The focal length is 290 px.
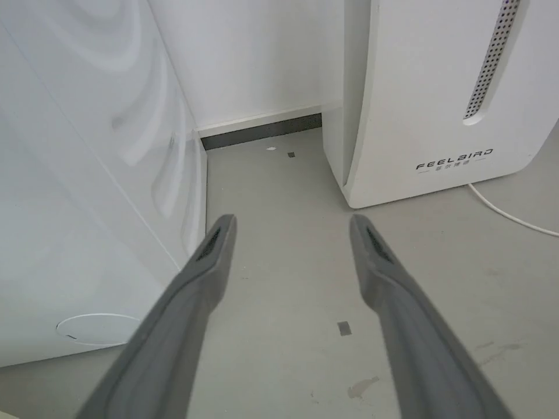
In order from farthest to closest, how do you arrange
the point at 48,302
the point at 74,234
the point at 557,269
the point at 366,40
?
the point at 557,269 > the point at 366,40 > the point at 48,302 > the point at 74,234

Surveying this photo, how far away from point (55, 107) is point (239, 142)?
629mm

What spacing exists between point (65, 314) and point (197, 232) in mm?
235

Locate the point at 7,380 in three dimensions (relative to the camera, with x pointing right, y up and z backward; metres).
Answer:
(-0.434, -0.274, -0.446)

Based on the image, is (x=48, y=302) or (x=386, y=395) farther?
(x=386, y=395)

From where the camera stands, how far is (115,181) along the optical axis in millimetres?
283

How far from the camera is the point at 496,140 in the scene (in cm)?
48.0

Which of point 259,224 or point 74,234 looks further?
point 259,224

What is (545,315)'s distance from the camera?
39.6cm

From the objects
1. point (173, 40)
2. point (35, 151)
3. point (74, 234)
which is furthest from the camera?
point (173, 40)

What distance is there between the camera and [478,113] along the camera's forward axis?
437 mm

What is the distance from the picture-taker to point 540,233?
0.484 meters

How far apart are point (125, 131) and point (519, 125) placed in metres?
0.599

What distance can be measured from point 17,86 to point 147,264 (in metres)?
0.193

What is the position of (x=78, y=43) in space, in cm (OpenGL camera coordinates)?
(-19.1, 15.8, -26.9)

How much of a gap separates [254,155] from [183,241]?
400 millimetres

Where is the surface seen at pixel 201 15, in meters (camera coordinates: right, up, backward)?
(-0.164, 0.409, -0.597)

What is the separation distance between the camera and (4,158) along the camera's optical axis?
0.625ft

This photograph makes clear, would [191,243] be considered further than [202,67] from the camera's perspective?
No

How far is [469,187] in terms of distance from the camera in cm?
57.7

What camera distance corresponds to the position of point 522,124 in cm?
46.1

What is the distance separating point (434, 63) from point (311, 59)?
1.260ft

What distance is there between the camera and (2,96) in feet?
0.555
